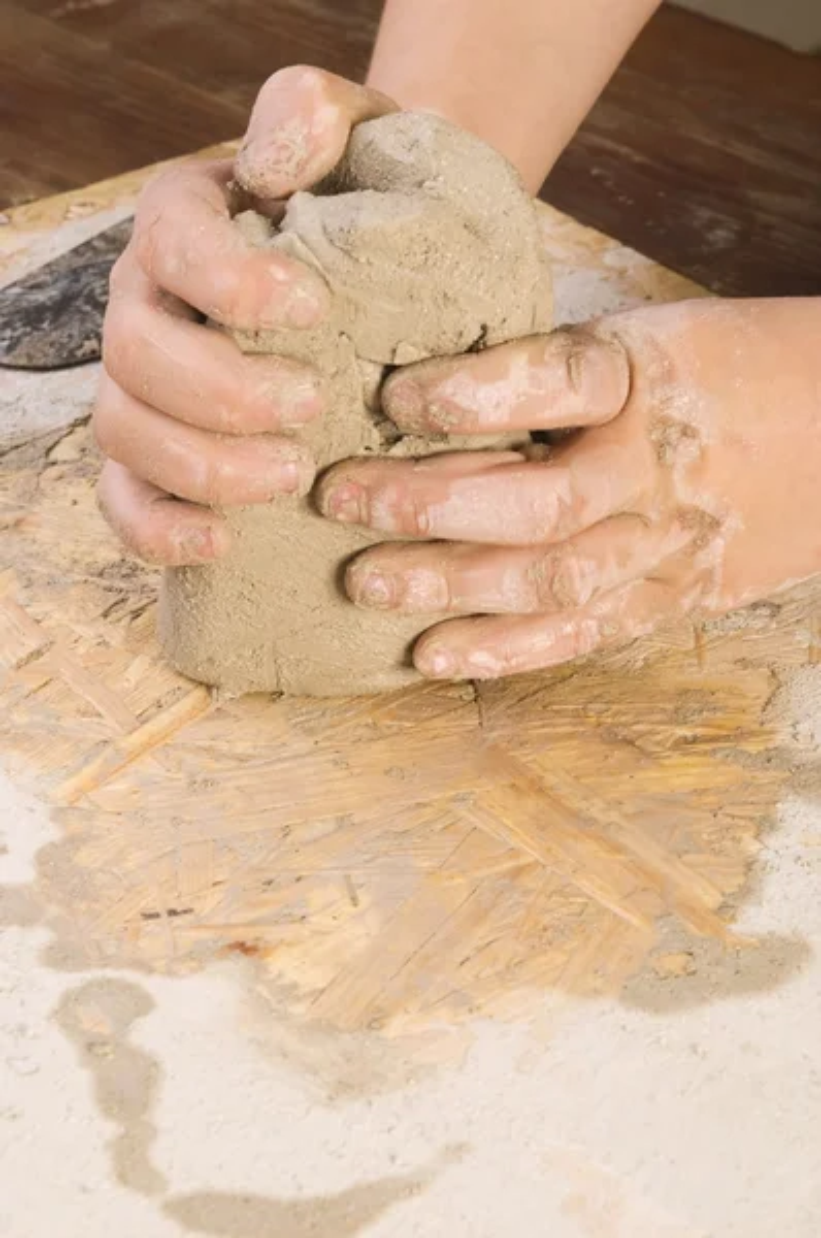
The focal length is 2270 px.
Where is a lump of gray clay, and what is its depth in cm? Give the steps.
Pixel: (392, 310)
Opposite edges: (252, 690), (458, 133)
Size in pixels = √((458 - 252)² + (690 - 133)²) = 594 px
Physical size ≈ 14.5 cm
Distance = focal length × physical size / size in pixels = 2270 × 14.5 / 594 = 55.4 cm
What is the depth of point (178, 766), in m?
0.58
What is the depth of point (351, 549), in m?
0.58
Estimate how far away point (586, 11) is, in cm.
68.9
